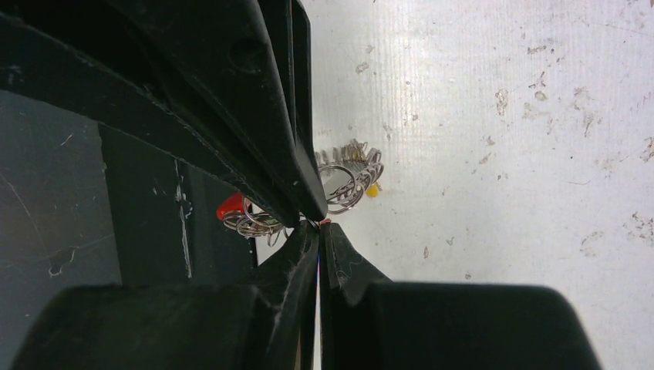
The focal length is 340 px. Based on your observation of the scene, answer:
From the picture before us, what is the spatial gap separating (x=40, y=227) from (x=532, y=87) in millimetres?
474

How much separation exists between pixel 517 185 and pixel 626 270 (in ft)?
0.417

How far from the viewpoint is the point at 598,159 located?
0.286 metres

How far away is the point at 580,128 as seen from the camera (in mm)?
284

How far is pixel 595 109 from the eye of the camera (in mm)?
281

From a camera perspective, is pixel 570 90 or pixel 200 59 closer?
pixel 200 59

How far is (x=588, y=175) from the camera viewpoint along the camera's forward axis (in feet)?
0.947

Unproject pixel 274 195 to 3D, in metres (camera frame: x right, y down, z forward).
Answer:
(-0.017, 0.004, 0.116)

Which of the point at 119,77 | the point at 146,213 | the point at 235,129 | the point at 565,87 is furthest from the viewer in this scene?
the point at 146,213

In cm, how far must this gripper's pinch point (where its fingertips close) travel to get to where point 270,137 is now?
6.7

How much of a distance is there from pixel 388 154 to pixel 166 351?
279 millimetres

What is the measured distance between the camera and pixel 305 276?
0.083m

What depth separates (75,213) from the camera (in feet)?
1.051

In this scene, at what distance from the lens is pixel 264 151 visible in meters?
0.095

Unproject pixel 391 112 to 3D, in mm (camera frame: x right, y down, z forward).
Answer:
(58, -62, 292)

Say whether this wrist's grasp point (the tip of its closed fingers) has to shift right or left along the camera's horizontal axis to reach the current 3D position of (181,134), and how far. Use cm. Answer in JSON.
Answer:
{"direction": "left", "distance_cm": 3.3}

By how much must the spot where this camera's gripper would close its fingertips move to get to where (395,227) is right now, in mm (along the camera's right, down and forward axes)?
(67, 20, 155)

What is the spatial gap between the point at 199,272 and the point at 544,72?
356mm

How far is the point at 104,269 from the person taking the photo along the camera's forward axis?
1.068ft

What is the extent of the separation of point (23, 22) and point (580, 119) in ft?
1.161

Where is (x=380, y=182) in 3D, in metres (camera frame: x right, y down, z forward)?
(0.050, -0.002, 0.300)

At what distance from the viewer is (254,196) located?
0.362ft

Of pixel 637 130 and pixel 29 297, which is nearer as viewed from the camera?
pixel 637 130

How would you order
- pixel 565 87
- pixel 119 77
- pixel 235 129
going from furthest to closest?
1. pixel 565 87
2. pixel 235 129
3. pixel 119 77

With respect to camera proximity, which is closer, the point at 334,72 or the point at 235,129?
the point at 235,129

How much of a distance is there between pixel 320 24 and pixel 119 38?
250 mm

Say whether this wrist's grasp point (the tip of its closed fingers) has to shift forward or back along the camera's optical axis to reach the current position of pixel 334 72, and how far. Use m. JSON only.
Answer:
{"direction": "forward", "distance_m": 0.141}
